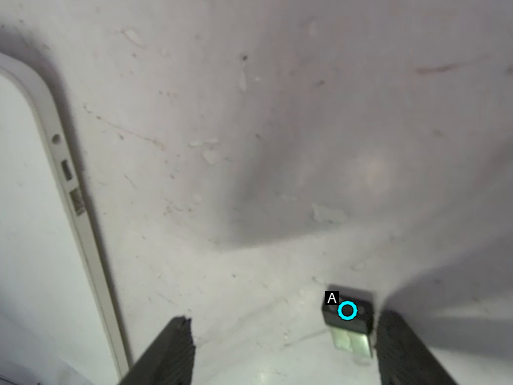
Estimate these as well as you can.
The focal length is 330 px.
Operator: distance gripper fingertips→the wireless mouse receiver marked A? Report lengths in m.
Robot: 0.019
